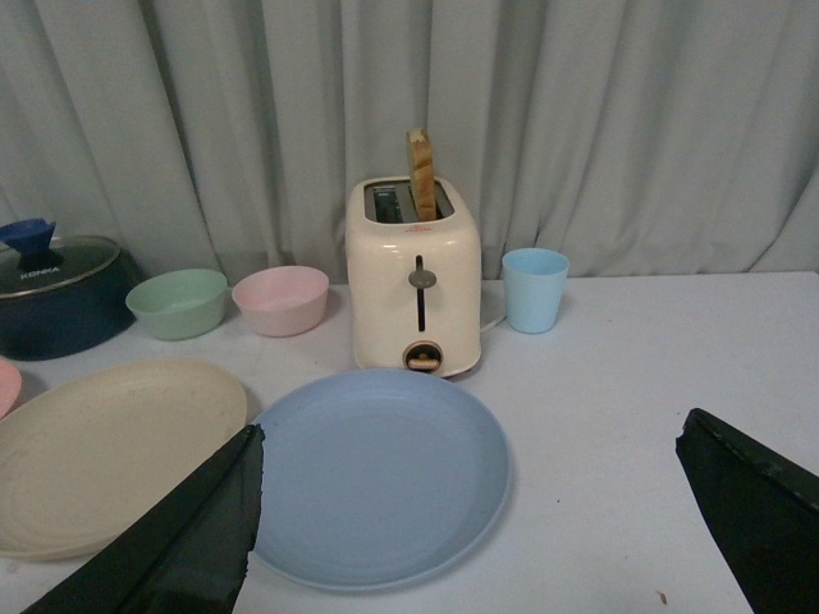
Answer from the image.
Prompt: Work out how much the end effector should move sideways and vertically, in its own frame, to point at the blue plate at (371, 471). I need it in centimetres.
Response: Left by 4.1 centimetres, down by 25.9 centimetres

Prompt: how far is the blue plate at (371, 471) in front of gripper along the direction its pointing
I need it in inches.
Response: 9.0 inches

